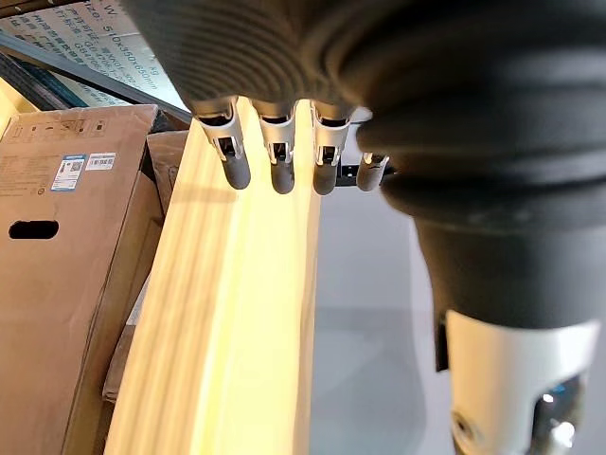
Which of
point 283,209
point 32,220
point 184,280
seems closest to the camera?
point 184,280

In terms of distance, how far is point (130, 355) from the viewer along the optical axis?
150 mm

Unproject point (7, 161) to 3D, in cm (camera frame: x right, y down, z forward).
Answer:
(-50.1, -12.6, 46.5)

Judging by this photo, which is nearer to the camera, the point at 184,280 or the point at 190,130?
the point at 184,280

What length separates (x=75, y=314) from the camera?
36.6cm

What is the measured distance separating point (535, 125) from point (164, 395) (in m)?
0.170

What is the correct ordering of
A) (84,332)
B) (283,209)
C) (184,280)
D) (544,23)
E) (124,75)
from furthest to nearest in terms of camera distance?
(124,75) → (84,332) → (283,209) → (184,280) → (544,23)

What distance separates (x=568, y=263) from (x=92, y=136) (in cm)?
57.9

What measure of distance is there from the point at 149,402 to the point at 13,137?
0.600 m

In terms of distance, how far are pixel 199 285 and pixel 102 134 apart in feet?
1.418

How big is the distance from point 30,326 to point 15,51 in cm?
42.9

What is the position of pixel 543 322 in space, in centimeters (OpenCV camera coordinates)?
(3.7, 1.4, 4.6)

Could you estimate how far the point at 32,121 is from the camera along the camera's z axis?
482mm

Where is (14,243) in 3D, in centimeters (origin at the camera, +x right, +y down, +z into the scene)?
(-43.0, 0.7, 41.2)

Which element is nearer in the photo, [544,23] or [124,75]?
[544,23]

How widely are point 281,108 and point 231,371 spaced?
136mm

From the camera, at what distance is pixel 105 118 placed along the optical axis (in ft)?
1.484

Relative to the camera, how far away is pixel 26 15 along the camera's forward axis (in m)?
0.538

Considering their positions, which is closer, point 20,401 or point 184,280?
point 184,280

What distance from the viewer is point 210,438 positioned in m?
0.138

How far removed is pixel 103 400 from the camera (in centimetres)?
37.3

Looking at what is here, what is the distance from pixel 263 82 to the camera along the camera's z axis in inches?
2.97

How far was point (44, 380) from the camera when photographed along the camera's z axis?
1.126 feet
